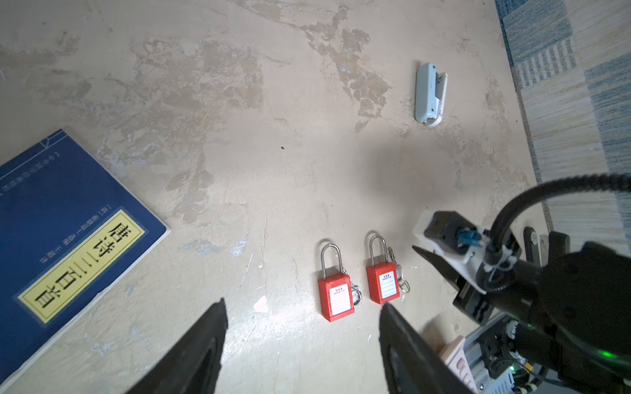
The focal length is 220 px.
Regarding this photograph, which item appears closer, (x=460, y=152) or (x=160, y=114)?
(x=160, y=114)

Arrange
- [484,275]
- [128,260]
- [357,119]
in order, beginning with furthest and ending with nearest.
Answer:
[357,119], [484,275], [128,260]

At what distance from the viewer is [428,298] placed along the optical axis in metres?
0.37

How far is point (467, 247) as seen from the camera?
0.21 m

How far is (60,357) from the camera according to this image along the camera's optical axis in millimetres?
191

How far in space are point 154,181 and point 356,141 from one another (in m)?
0.27

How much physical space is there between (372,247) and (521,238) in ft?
1.43

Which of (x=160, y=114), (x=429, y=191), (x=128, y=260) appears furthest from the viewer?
(x=429, y=191)

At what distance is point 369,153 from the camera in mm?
353

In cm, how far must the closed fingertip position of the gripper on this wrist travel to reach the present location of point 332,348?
24.7

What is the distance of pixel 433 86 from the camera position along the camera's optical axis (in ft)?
1.29

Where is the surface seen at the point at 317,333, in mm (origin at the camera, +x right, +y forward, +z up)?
(19, 285, -173)

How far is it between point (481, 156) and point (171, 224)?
0.59 m

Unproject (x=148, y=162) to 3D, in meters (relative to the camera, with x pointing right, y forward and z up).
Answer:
(-0.163, 0.234, 0.028)

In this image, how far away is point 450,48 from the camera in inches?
18.82

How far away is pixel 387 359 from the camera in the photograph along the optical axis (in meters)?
0.09

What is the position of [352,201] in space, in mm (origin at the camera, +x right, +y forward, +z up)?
(74, 330, -16)

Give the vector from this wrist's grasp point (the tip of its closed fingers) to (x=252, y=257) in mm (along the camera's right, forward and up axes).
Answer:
(-59, 170, -24)

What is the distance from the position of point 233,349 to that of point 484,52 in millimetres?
764

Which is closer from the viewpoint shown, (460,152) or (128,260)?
(128,260)

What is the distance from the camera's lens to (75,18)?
0.732ft

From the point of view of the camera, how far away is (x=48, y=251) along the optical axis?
186mm

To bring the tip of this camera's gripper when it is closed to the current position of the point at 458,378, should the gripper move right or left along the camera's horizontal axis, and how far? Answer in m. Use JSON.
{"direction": "right", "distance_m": 0.043}

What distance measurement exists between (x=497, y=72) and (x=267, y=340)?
2.445 ft

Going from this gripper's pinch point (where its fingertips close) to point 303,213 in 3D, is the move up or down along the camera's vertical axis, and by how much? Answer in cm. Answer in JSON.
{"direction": "up", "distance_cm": 2.2}

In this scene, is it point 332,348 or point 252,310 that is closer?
point 252,310

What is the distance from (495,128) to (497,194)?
0.15 metres
